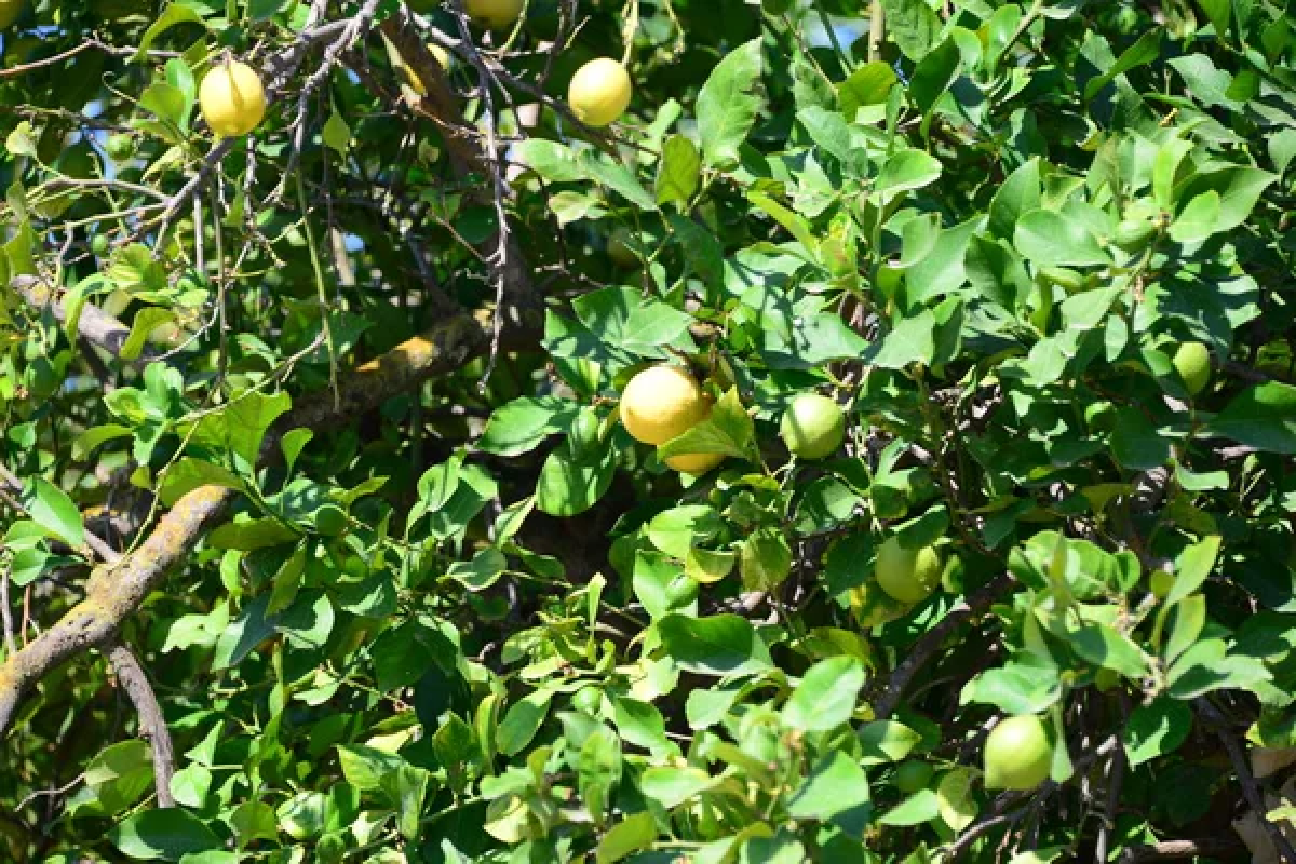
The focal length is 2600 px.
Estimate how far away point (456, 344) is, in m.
2.387
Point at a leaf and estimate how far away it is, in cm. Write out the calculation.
Location: (729, 104)
Opposite edges: (713, 167), (748, 42)
Size in the image = sqrt((748 - 713)^2 + (167 - 42)^2) = 130 px
Real size: about 9.9 cm
Distance = focal length * real size / size in the image = 2600 * 9.9 / 130 = 198.0 cm
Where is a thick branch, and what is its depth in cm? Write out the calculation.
Location: (147, 718)
Opposite edges: (122, 644), (173, 804)
Size in the image = sqrt((173 - 122)^2 + (804 - 644)^2) = 168 px
Real size: about 13.1 cm
Distance = focal length * real size / size in the image = 2600 * 13.1 / 168 = 202.7 cm
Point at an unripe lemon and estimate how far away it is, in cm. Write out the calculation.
Location: (662, 405)
Opposite edges: (623, 420), (700, 389)
Size in the image = sqrt((700 - 623)^2 + (420 - 389)^2) = 83 px
Real size: about 6.1 cm
Distance = focal length * real size / size in the image = 2600 * 6.1 / 83 = 191.1 cm
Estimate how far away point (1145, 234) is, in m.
1.702
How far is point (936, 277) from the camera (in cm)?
178.1
